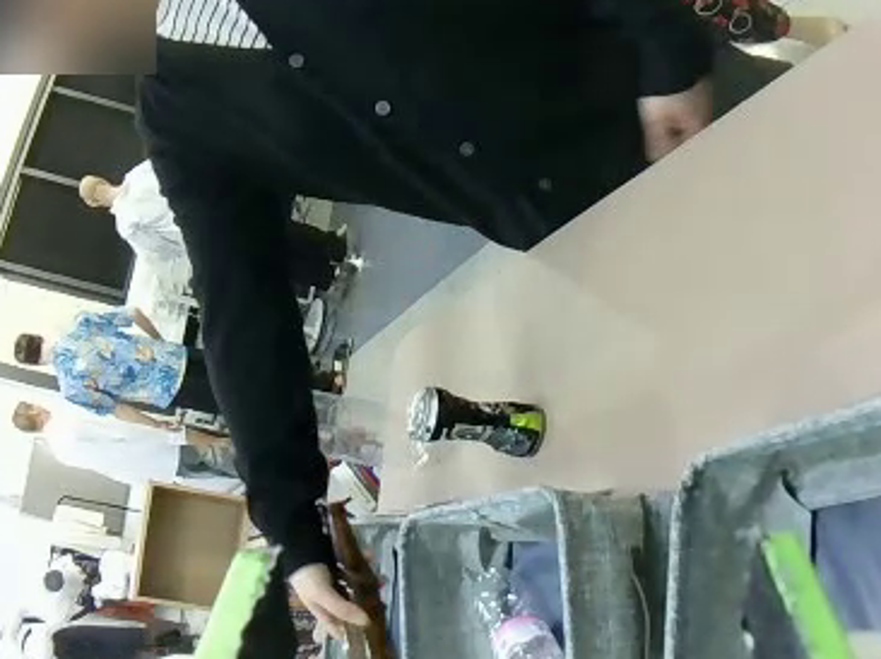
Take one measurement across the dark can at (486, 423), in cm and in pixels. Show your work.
Real span ≈ 13.3 cm
Endpoints: (409, 411), (542, 432)
Span in pixels = √((542 - 409)² + (432 - 411)²) = 135 px
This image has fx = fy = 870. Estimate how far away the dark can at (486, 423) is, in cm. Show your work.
Depth = focal length · real span / span in pixels = 870 · 13.3 / 135 = 85.7 cm
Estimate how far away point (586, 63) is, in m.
0.899
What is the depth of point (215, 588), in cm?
254.2
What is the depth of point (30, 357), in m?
4.256
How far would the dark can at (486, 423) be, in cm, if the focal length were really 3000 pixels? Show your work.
Depth = focal length · real span / span in pixels = 3000 · 13.3 / 135 = 295.6 cm
